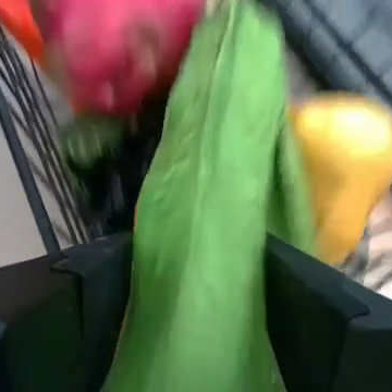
**how far is the hand from the long green beans located at (210, 218) at the finger tips
(in centimetres)**
1.4

